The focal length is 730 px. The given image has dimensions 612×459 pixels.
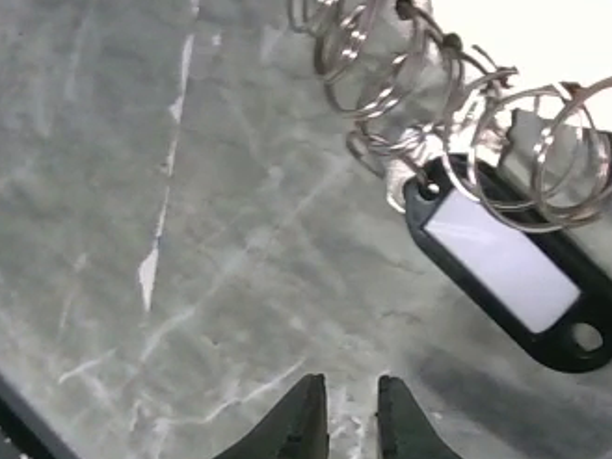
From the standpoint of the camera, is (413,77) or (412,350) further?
(412,350)

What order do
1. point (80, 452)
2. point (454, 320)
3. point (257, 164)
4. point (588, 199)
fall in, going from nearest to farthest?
1. point (588, 199)
2. point (454, 320)
3. point (257, 164)
4. point (80, 452)

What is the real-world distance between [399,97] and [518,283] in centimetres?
4.1

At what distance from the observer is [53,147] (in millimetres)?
227

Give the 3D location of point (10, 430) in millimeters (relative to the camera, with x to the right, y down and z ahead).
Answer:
(-134, 92, 337)

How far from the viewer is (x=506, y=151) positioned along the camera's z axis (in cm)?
12.7

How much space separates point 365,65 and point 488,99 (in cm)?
2.7

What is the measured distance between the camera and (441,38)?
0.129 meters

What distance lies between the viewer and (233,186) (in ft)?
0.586

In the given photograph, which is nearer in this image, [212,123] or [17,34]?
[212,123]

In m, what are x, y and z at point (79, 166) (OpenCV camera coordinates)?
(-0.065, -0.018, 0.221)

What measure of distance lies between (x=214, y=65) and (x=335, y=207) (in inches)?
1.68

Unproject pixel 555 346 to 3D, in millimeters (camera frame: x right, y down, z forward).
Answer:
(46, 22, 131)

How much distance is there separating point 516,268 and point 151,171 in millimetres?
106

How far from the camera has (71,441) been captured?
293 mm

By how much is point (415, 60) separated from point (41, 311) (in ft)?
0.615

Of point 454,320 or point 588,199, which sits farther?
point 454,320

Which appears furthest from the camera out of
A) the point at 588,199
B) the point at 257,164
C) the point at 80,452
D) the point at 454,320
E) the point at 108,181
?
the point at 80,452

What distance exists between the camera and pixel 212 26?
0.166m

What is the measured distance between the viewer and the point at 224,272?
19.1cm

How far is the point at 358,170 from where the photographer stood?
15.1 centimetres

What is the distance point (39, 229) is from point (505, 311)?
170 mm

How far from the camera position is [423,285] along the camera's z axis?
0.148m
